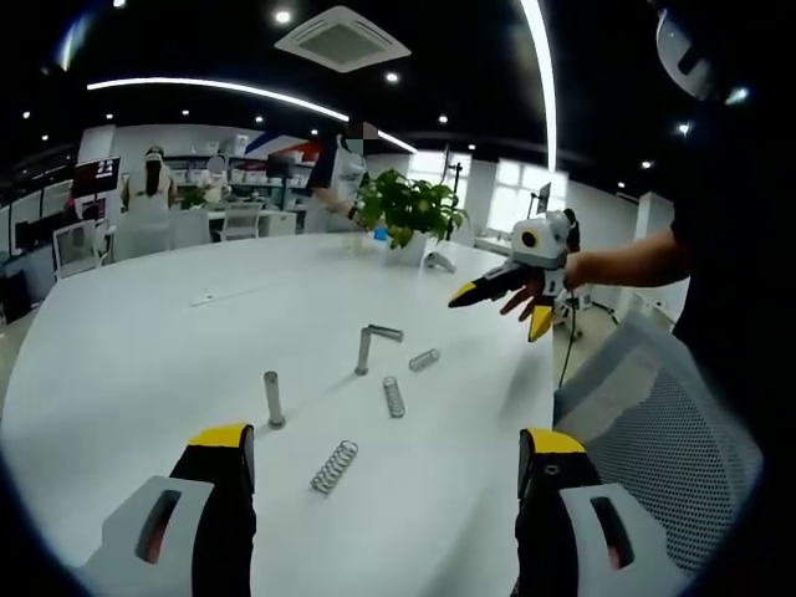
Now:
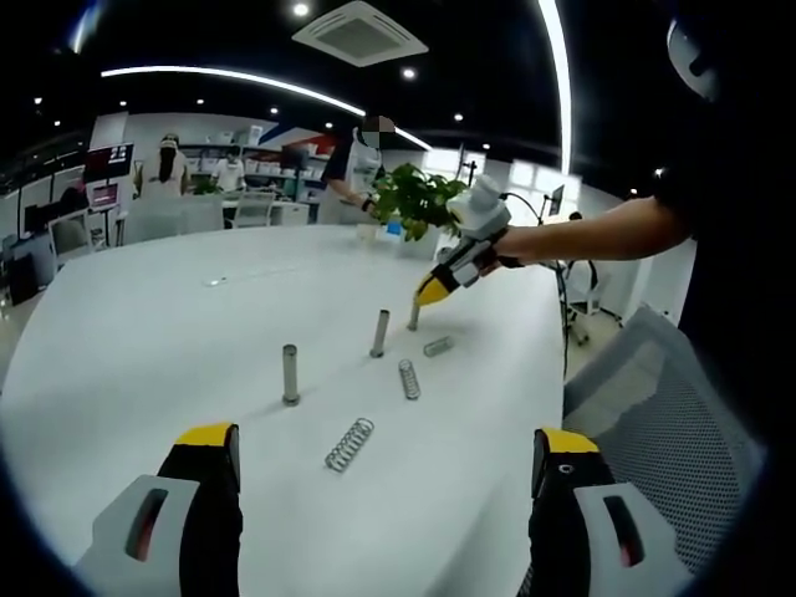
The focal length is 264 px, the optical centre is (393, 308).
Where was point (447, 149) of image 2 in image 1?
[432, 151]
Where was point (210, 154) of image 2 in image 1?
[197, 165]
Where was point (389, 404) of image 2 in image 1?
[374, 424]
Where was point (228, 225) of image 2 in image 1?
[216, 238]
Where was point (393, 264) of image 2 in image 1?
[379, 273]
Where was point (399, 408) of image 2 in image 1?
[384, 427]
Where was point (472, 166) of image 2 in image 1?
[457, 167]
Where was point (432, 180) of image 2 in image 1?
[416, 186]
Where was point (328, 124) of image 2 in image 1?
[314, 131]
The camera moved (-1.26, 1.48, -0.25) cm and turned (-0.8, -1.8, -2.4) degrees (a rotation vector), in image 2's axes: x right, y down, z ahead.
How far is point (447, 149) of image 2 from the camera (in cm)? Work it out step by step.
In image 1: (432, 151)
Lens distortion: too large to triangulate
Depth ≈ 478.5 cm
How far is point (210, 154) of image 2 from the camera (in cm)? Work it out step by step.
In image 1: (197, 165)
Lens distortion: too large to triangulate
Depth ≈ 318.2 cm
